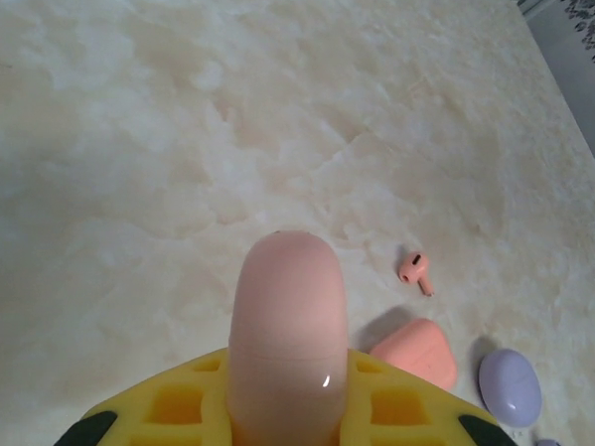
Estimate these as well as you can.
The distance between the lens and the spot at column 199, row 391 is 7.1 centimetres.
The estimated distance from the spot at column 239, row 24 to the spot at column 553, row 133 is 45.8 centimetres.
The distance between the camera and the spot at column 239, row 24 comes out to 26.0 centimetres.
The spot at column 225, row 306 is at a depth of 18.5 centimetres.
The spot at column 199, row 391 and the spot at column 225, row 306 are 11.6 centimetres apart.
